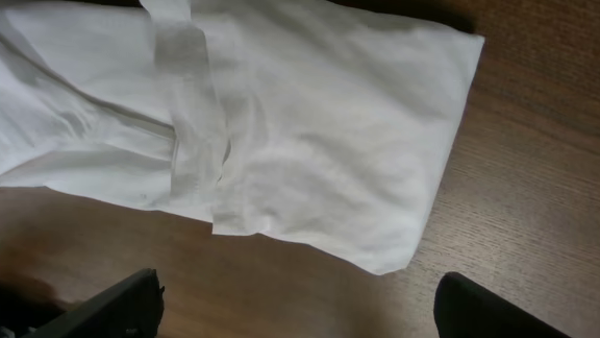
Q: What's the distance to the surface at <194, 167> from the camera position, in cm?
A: 23.1 centimetres
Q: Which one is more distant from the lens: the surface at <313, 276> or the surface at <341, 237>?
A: the surface at <313, 276>
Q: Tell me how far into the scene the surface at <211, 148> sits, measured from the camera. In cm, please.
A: 22.5 centimetres
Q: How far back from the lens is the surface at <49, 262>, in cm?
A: 32.4 centimetres
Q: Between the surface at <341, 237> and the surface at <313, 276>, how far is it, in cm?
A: 7.1 centimetres
